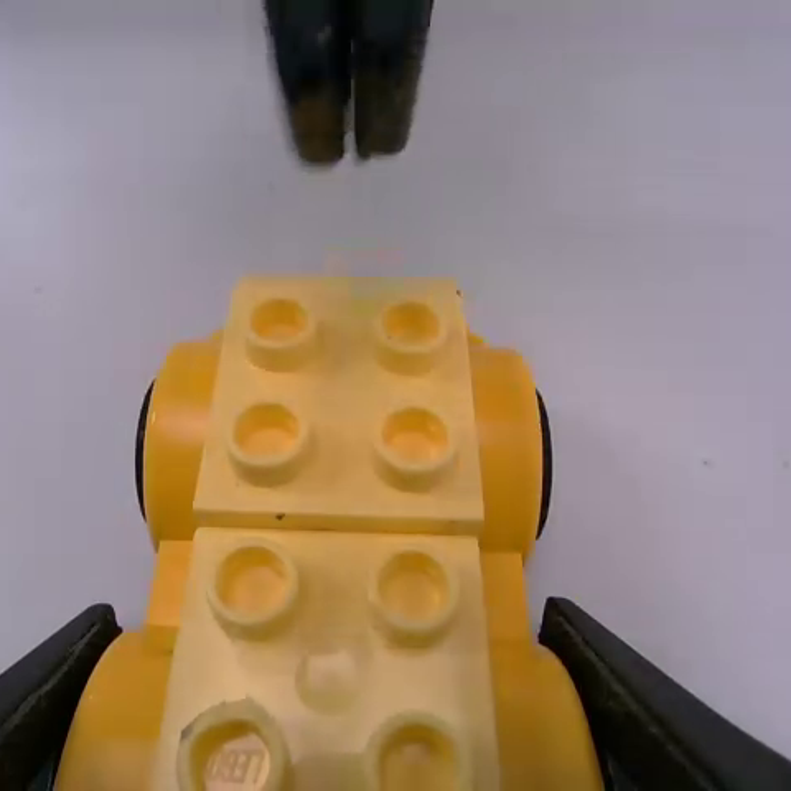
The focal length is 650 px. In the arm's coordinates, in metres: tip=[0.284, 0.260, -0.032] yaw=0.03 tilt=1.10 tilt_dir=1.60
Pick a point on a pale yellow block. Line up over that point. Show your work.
Pale yellow block: at (341, 424)
Where the gripper would land: (331, 640)
Offset right in the image: about 0.001 m
Offset up in the image: about 0.015 m
Image right, in the arm's axes = (cos(yaw), sin(yaw)) = (cos(0.03), sin(0.03)) = (1.000, 0.030)
Image up, in the arm's axes = (-sin(yaw), cos(yaw)) = (-0.030, 1.000)
Move = offset right * image right + offset up * image up = 0.001 * (1.000, 0.030) + 0.015 * (-0.030, 1.000) = (0.001, 0.015) m
Goal = tip + move = (0.284, 0.260) + (0.001, 0.015) = (0.285, 0.275) m
Length of the move = sqrt(0.001^2 + 0.015^2) = 0.015 m
Lined up before the move (within 0.02 m)? 0.015 < 0.02, so yes
